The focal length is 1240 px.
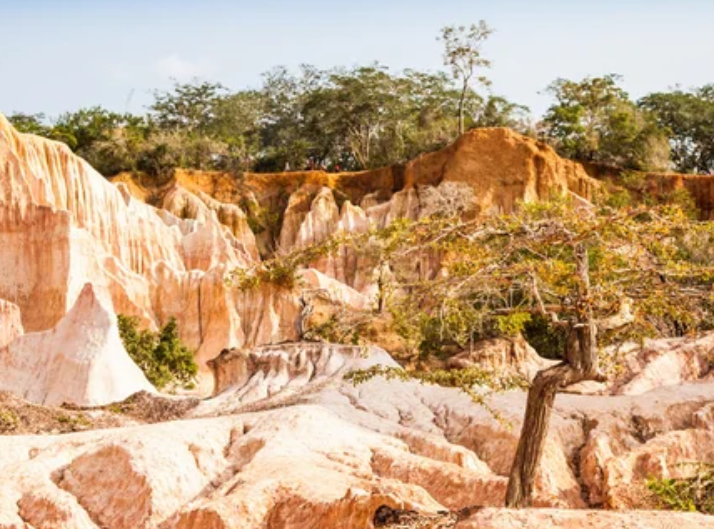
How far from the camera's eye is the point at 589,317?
1061cm

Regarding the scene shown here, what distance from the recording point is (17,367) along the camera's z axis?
87.1 feet

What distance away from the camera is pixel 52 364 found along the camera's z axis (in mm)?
26157

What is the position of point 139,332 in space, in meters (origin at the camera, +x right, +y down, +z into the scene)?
(-5.97, 1.88, 34.08)

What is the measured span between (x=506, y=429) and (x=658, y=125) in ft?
139

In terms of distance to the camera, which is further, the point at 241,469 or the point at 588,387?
the point at 588,387

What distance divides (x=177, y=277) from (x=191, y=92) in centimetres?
2536

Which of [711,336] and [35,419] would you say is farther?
[711,336]

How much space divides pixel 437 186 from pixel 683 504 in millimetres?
39850

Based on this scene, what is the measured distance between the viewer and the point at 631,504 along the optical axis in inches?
595

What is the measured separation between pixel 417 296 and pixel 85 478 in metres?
5.42

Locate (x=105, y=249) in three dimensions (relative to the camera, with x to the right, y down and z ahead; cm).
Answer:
(-818, -49, 4054)

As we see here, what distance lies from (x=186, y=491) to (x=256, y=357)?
9.02 meters

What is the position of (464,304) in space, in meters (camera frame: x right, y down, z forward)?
(1.03, 0.38, 11.81)

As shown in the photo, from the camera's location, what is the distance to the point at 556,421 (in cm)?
1850

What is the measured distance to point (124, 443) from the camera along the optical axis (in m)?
15.1

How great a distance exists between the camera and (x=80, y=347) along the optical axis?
2600 cm

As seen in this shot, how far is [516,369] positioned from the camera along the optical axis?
2695 cm

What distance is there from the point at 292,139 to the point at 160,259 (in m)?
20.9

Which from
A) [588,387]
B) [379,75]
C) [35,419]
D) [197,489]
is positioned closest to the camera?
[197,489]

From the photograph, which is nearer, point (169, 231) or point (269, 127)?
point (169, 231)

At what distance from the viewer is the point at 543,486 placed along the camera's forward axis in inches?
625

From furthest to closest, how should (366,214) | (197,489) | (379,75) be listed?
(379,75), (366,214), (197,489)
